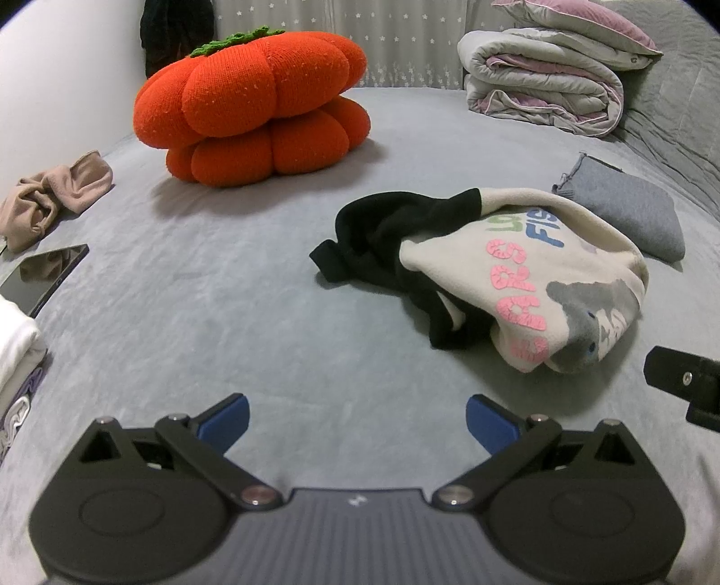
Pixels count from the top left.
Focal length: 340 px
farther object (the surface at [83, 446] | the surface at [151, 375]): The surface at [151, 375]
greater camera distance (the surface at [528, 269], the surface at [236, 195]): The surface at [236, 195]
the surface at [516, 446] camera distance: 75 mm
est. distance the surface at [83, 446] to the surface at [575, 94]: 1231 mm
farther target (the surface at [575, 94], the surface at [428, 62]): The surface at [428, 62]
